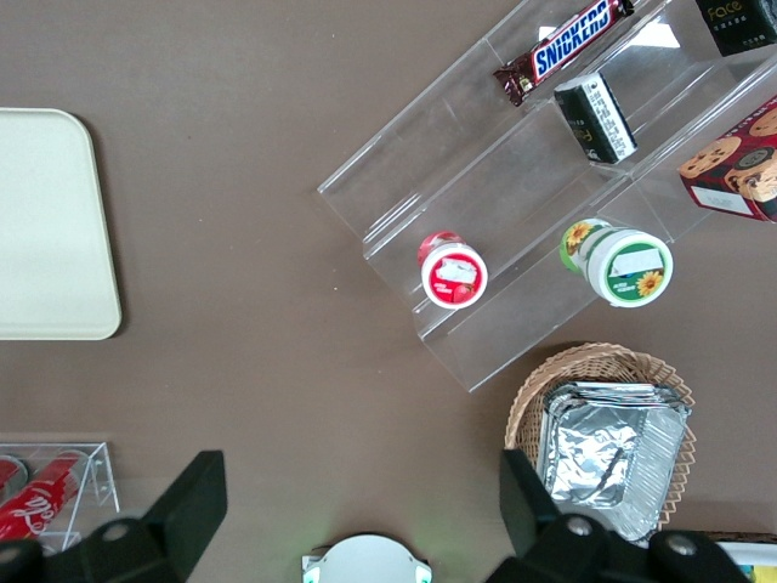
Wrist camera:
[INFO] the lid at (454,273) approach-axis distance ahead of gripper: 24.2 cm
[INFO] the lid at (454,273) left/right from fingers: 5.9 cm to the right
